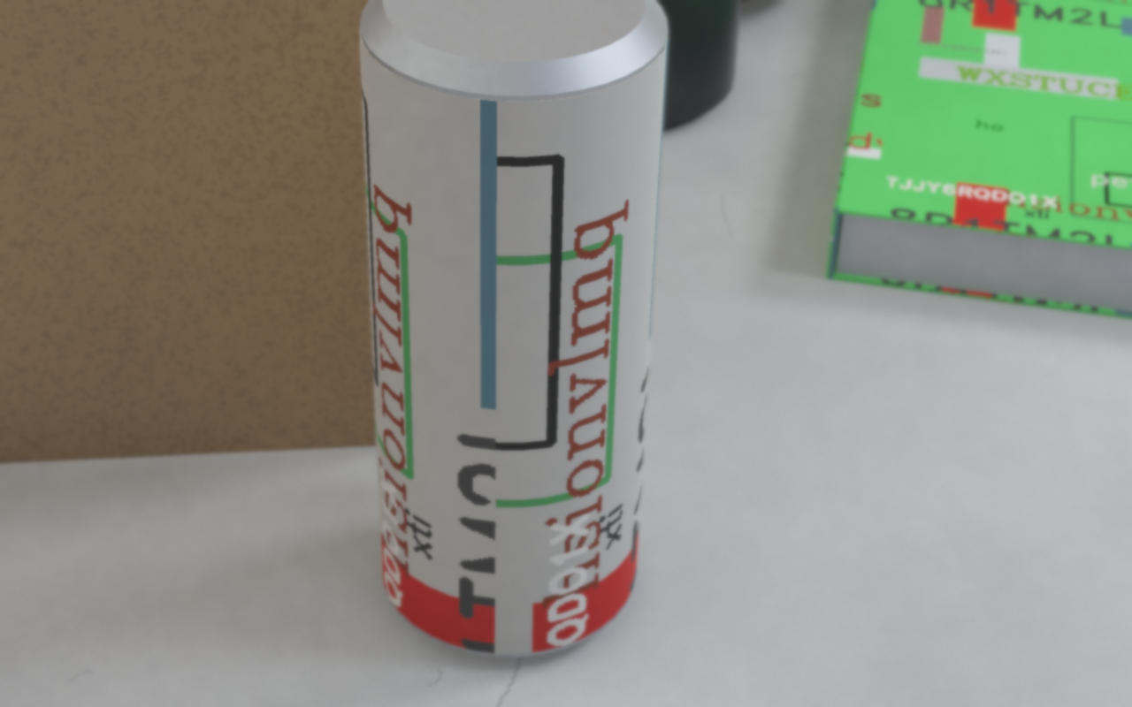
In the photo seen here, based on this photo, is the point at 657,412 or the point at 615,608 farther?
the point at 657,412

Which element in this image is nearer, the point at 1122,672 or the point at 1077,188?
the point at 1122,672

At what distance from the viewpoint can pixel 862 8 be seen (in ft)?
2.115

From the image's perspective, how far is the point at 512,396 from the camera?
0.359 metres

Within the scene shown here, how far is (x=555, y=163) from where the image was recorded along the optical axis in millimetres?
332

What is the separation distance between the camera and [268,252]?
0.423m

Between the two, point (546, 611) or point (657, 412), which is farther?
point (657, 412)

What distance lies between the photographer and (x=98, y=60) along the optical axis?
0.393 metres

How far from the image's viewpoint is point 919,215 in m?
0.503

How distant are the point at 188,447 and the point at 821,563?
0.143 m

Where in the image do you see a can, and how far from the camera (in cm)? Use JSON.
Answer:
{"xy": [511, 307], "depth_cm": 34.8}

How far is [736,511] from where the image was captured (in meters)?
0.441

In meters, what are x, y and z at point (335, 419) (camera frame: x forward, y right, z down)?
(0.451, -0.052, 0.015)

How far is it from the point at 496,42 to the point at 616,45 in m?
0.020

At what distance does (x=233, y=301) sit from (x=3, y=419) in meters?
0.060

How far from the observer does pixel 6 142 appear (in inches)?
15.80

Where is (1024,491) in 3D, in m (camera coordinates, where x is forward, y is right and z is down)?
(0.449, 0.103, 0.031)

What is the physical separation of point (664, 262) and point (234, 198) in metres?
0.143
